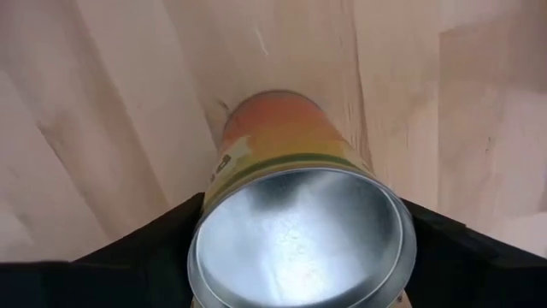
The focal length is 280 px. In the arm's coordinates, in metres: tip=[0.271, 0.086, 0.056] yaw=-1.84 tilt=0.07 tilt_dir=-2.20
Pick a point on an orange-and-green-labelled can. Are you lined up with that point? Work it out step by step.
Orange-and-green-labelled can: pixel (299, 231)
Where the gripper would land: (298, 202)
Offset right in the picture ≈ -0.003 m
Offset up in the picture ≈ 0.003 m
Picture right, in the arm's axes = (cos(yaw), sin(yaw)) = (cos(-1.84), sin(-1.84)) = (-0.266, -0.964)
Picture up, in the arm's axes = (-sin(yaw), cos(yaw)) = (0.964, -0.266)
Move = offset right × picture right + offset up × picture up = -0.003 × (-0.266, -0.964) + 0.003 × (0.964, -0.266) = (0.004, 0.002) m
New position = tip + move = (0.271, 0.086) + (0.004, 0.002) = (0.275, 0.088) m
Distance to move = √(0.004² + 0.002²) = 0.004 m
Lined up (within 0.02 m)? 0.004 < 0.02, so yes
